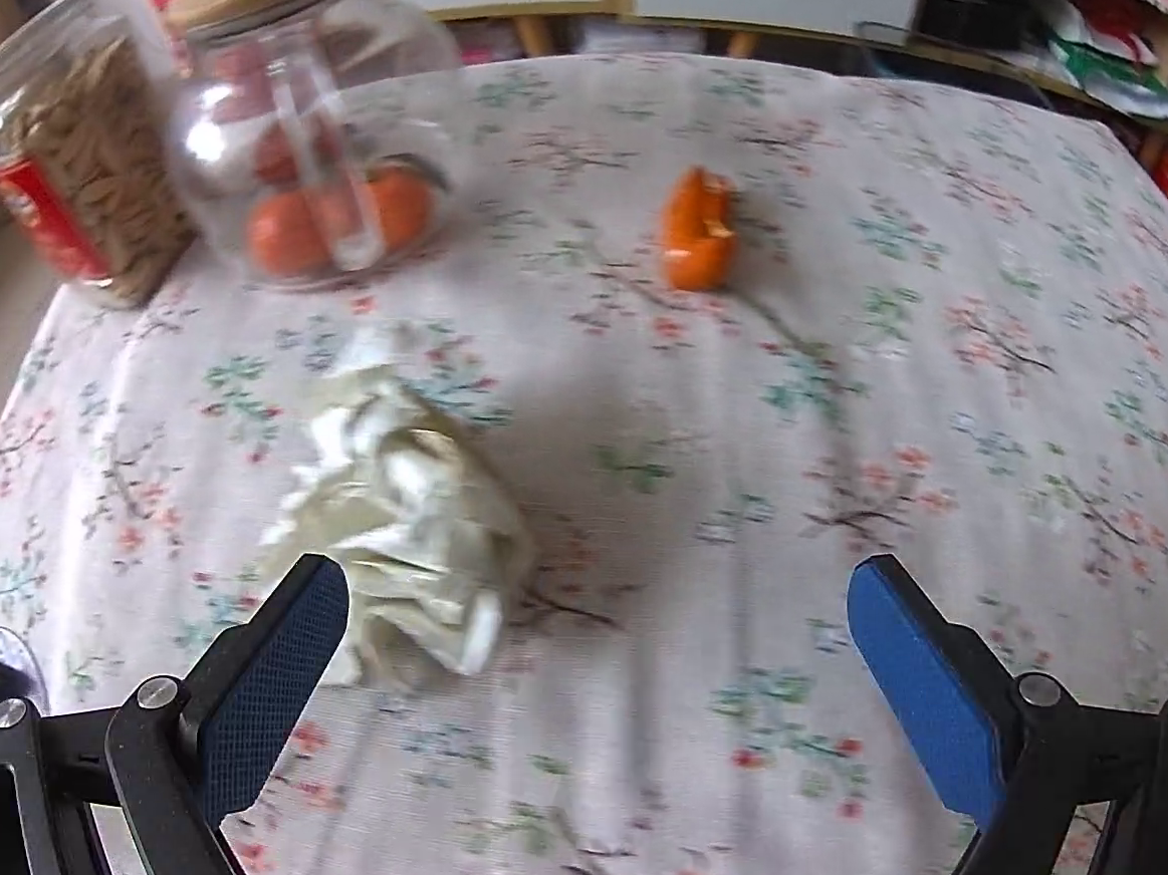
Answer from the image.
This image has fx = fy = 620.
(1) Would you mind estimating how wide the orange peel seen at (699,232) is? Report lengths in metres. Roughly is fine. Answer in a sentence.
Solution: To fit around the orange peel seen at (699,232), the fingers should spread 0.03m.
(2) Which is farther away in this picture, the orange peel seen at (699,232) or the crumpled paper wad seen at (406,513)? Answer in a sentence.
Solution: Seen from the camera, of the orange peel seen at (699,232) and the crumpled paper wad seen at (406,513) the further one is the orange peel.
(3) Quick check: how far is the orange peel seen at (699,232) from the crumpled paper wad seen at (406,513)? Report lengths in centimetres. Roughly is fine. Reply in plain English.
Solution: Straight-line distance, the orange peel seen at (699,232) to the crumpled paper wad seen at (406,513): 15cm.
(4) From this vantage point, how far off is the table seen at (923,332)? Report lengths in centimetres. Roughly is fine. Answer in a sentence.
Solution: The table seen at (923,332) sits 22cm from the camera.
